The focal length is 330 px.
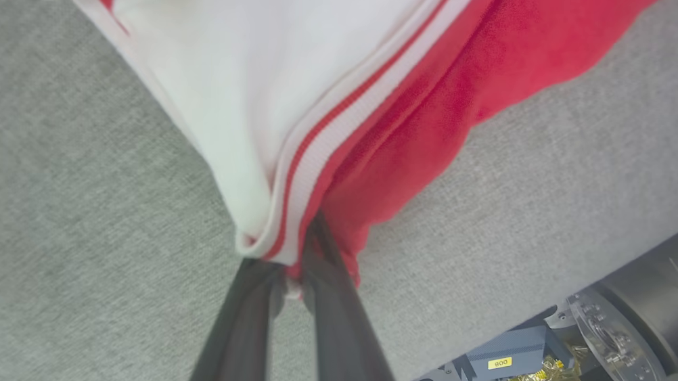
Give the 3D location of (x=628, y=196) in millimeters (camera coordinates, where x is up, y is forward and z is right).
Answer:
(-2, 132, 111)

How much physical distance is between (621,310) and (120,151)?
0.41 m

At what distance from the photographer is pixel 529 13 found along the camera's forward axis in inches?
3.59

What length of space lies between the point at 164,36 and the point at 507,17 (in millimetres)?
91

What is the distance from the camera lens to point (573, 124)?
112mm

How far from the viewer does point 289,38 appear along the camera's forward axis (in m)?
0.08

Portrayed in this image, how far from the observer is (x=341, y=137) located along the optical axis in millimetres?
90

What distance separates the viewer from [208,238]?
108 millimetres

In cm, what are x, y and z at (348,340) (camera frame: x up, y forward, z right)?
(-2.8, 6.2, 0.2)

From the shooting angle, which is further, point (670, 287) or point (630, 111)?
point (670, 287)

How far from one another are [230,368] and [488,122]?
9.8cm

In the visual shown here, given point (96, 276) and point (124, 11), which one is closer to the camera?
point (124, 11)

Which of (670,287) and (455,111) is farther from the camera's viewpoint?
(670,287)

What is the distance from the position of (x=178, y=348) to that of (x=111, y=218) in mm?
63

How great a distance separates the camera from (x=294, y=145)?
90 mm

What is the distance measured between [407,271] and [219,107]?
90 millimetres

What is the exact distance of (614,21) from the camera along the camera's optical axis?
0.10 m

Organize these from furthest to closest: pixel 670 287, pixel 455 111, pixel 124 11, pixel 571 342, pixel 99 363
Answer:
pixel 571 342 → pixel 670 287 → pixel 99 363 → pixel 455 111 → pixel 124 11

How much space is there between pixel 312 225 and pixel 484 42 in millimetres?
69

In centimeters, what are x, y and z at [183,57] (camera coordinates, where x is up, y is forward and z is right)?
(3.5, 8.3, -4.1)

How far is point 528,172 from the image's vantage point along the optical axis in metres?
0.12

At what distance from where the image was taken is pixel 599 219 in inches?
5.34

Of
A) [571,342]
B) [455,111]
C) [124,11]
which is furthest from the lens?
[571,342]
